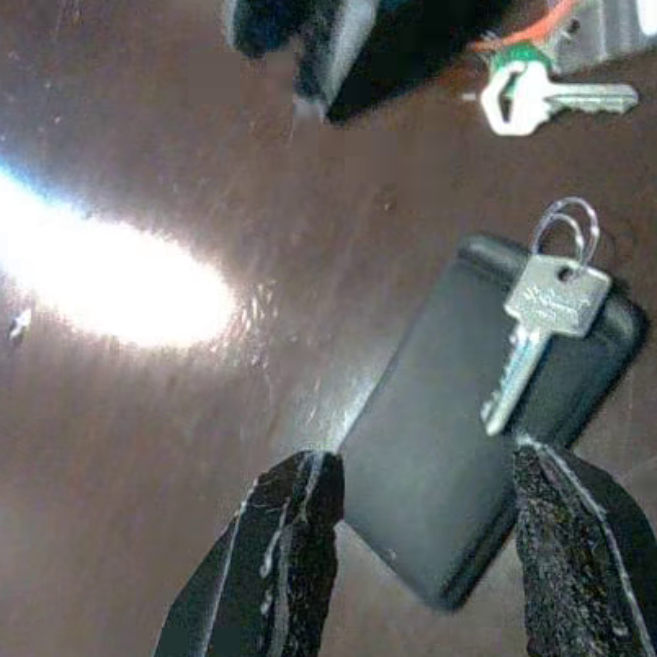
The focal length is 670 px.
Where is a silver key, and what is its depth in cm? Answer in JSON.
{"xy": [558, 294], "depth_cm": 17.5}
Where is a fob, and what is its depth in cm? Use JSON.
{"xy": [430, 499], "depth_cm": 19.3}
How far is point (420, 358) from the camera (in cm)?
20.5
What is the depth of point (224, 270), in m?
0.282
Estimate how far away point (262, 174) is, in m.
0.277
